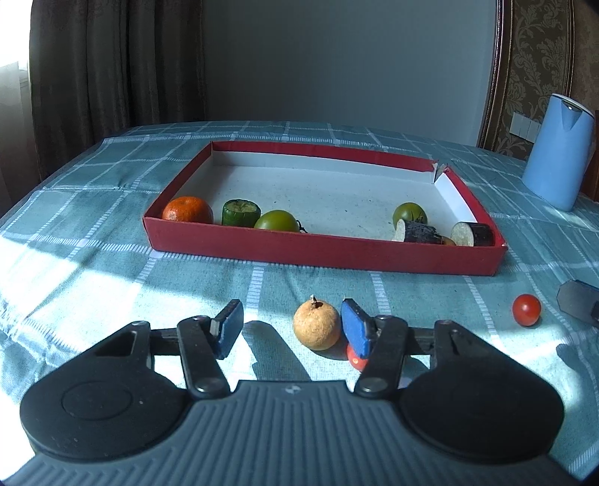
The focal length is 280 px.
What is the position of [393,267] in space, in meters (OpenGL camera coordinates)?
(0.078, -0.022, -0.206)

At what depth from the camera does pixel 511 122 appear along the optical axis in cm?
74.8

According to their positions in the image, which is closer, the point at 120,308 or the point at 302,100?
the point at 120,308

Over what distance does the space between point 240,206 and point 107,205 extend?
0.176 m

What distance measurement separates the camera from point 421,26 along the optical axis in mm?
758

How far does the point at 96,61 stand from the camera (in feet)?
1.727

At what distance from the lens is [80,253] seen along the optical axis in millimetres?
202

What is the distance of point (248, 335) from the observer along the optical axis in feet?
0.526

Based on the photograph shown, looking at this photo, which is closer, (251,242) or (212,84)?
(251,242)

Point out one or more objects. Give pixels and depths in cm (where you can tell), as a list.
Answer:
- round tan rough-skinned fruit [316, 325]: 14.6 cm
- half-hidden small red tomato [355, 359]

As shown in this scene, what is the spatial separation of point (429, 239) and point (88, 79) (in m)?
0.913

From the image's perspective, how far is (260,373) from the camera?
0.457ft

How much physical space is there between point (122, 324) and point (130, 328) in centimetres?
8.6

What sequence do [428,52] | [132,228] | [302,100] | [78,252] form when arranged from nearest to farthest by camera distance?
[78,252] → [132,228] → [428,52] → [302,100]

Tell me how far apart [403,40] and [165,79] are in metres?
0.954

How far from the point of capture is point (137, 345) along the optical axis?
7.2 centimetres

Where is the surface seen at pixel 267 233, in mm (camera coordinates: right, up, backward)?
(-17, 3, -193)

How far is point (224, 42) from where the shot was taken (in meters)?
0.985
